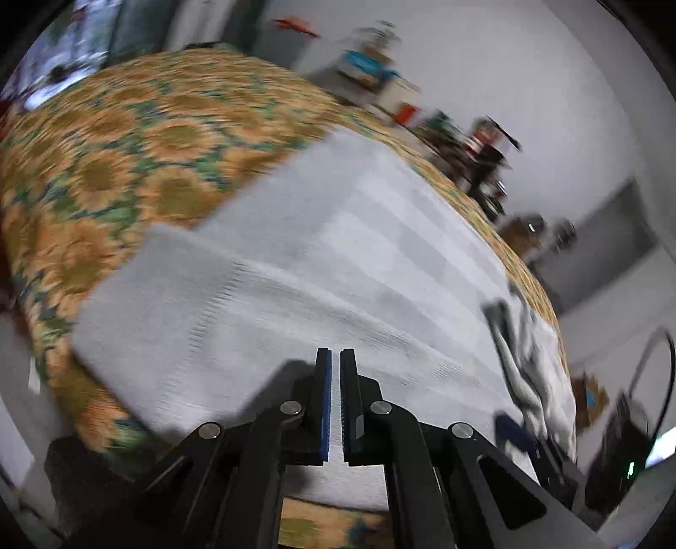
camera depth of the spot at (394, 219): 9.6 in
the spot at (439, 162) to the spot at (282, 211) straight line: 86.2 in
depth at the spot at (439, 162): 74.7 in
the spot at (282, 211) distance to camera: 7.1 in
d(the spot at (394, 219), the spot at (443, 167)): 81.5 in
